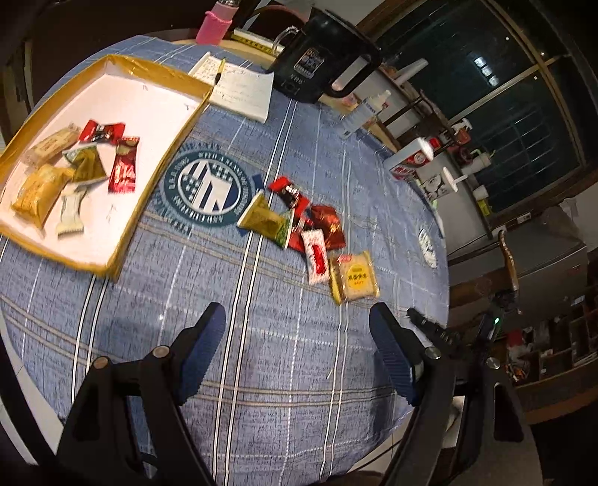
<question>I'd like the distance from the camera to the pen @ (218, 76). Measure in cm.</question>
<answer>34.3 centimetres</answer>
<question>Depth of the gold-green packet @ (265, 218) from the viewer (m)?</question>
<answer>0.274 metres</answer>
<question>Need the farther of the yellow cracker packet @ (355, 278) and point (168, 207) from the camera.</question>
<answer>The yellow cracker packet @ (355, 278)</answer>
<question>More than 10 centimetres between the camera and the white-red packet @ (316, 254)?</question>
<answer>Yes</answer>
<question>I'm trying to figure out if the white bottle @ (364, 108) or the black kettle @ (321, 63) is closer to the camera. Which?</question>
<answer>The black kettle</answer>
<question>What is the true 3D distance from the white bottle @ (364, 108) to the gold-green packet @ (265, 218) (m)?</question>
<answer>0.378 metres</answer>
